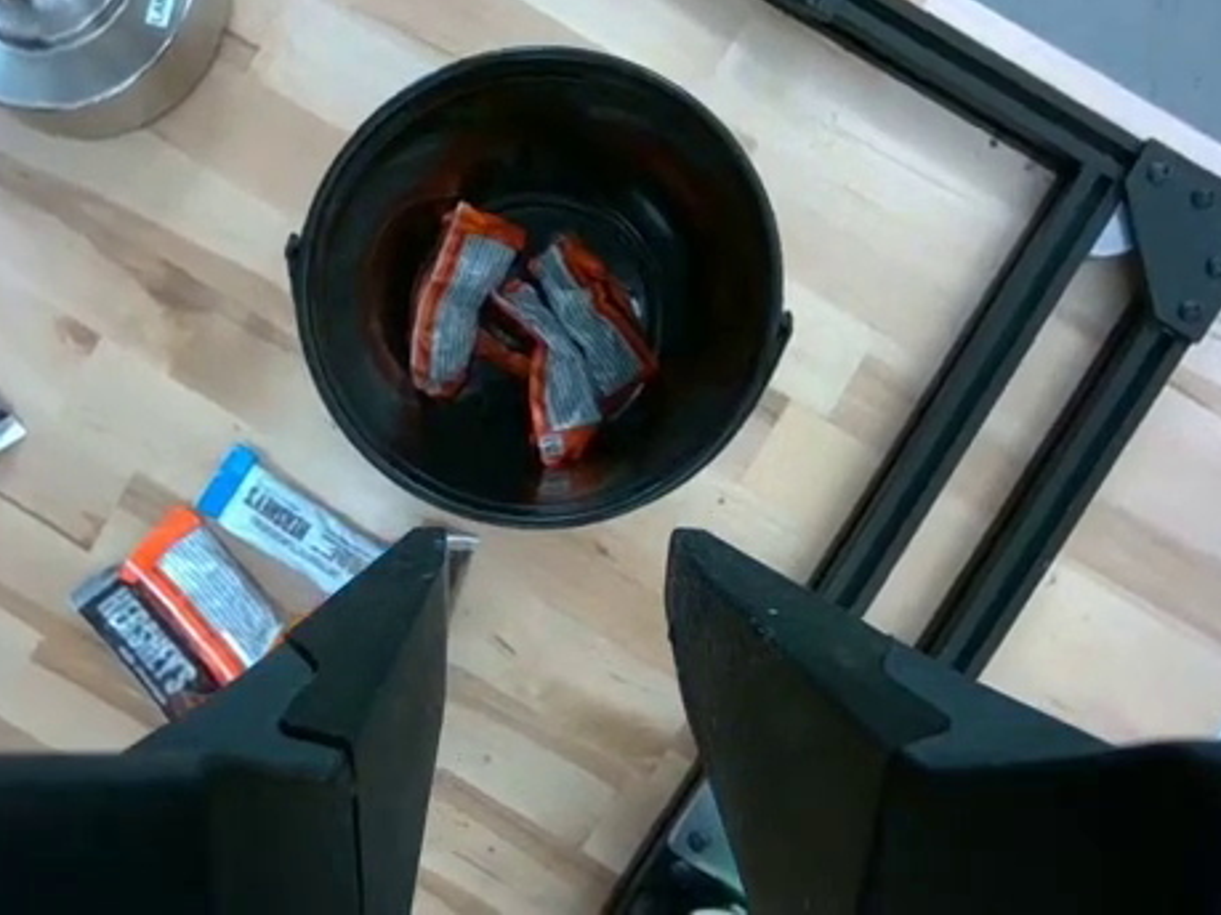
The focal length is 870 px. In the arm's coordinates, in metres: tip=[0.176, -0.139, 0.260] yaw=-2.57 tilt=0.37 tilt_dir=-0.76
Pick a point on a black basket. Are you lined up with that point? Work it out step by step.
Black basket: pixel (543, 288)
Where the gripper would land: (580, 485)
Error right in the picture ≈ -0.015 m
Error up in the picture ≈ 0.075 m
Picture right, in the arm's axes = (cos(yaw), sin(yaw)) = (cos(-2.57), sin(-2.57)) = (-0.841, -0.541)
Picture up, in the arm's axes = (-sin(yaw), cos(yaw)) = (0.541, -0.841)
Move = error right × picture right + error up × picture up = -0.015 × (-0.841, -0.541) + 0.075 × (0.541, -0.841) = (0.053, -0.055) m
New position = tip + move = (0.176, -0.139) + (0.053, -0.055) = (0.229, -0.194) m
Length of the move = √(0.053² + (-0.055)²) = 0.076 m
Lined up (within 0.02 m)? 0.076 ≥ 0.02, so no
